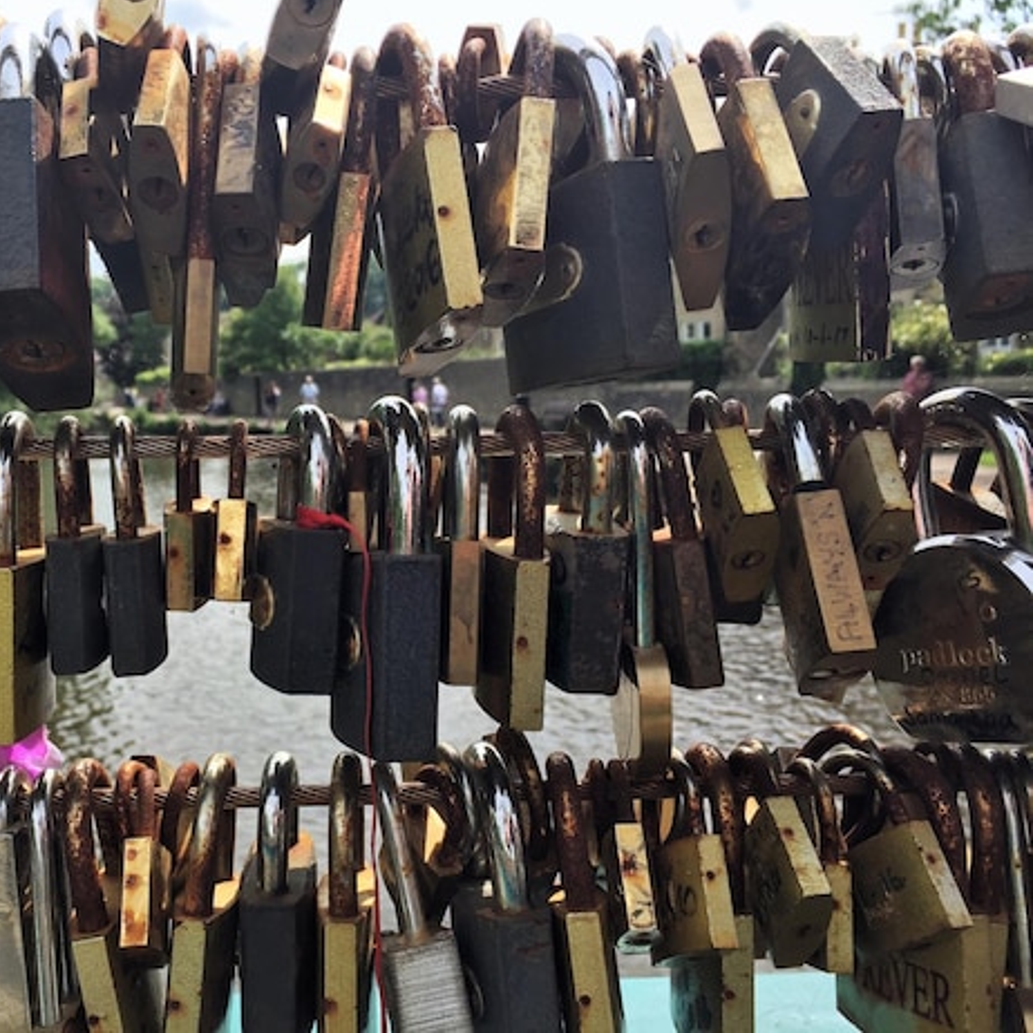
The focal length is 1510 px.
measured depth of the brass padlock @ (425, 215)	30.4 centimetres
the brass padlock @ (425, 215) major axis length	7.0 centimetres
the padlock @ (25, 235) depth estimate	29.1 centimetres
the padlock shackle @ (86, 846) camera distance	32.9 centimetres
